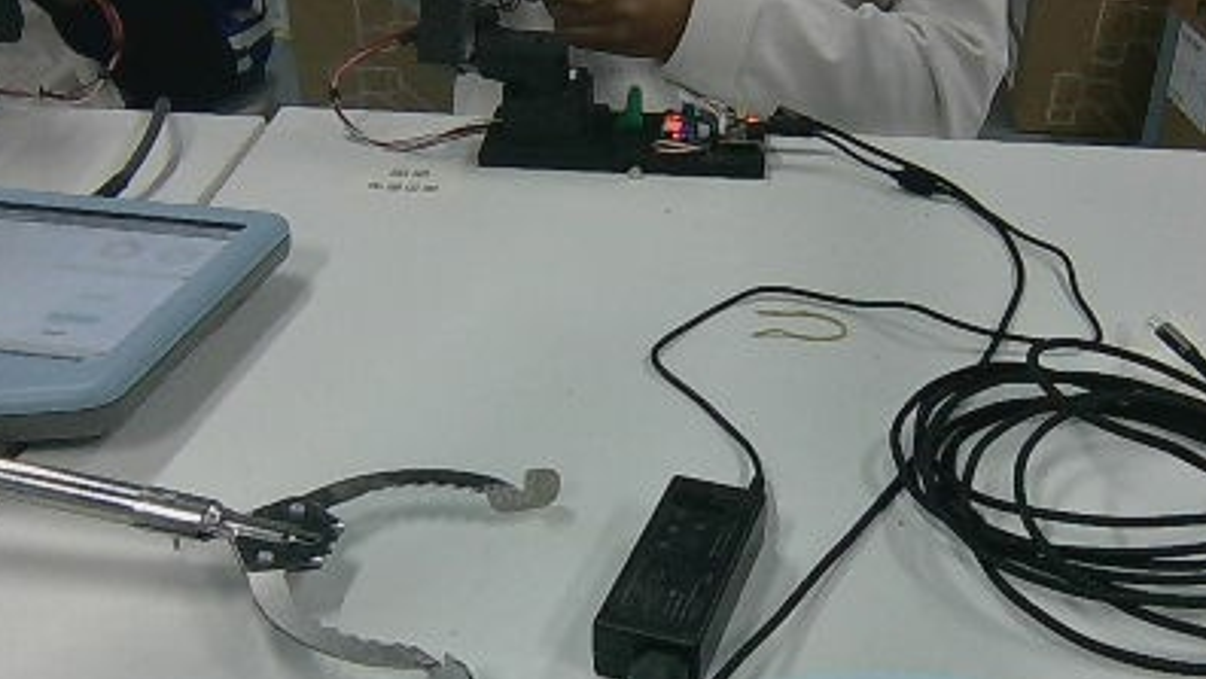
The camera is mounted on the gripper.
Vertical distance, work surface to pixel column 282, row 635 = 0 centimeters
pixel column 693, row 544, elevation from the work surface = 3 centimeters
